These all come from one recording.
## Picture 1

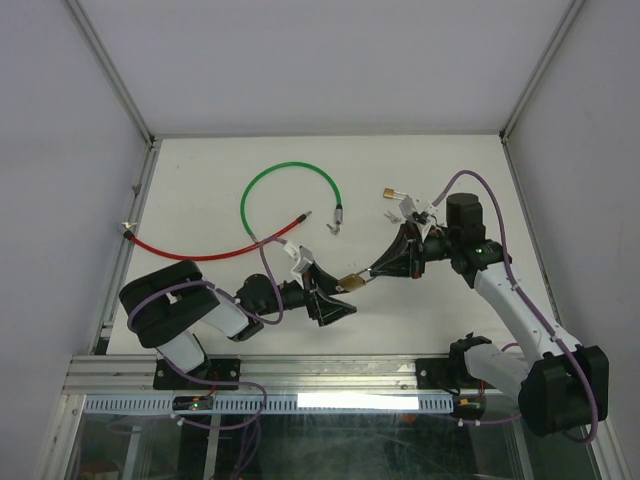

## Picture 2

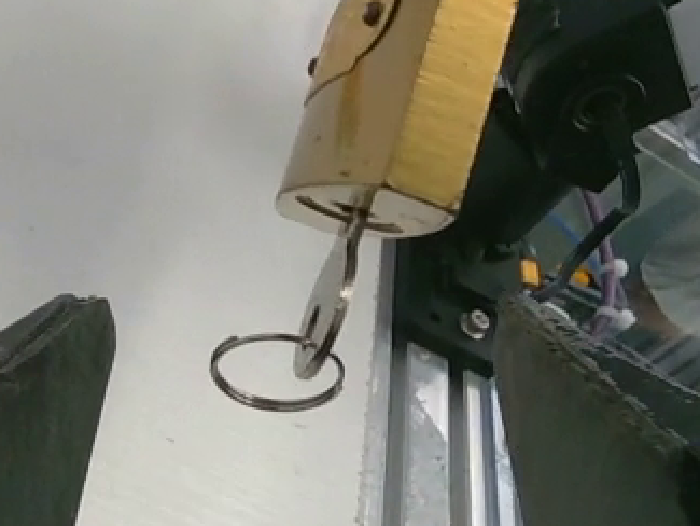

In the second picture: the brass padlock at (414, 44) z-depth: 3 in.
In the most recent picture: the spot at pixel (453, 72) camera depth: 3 in.
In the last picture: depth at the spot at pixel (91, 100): 14 in.
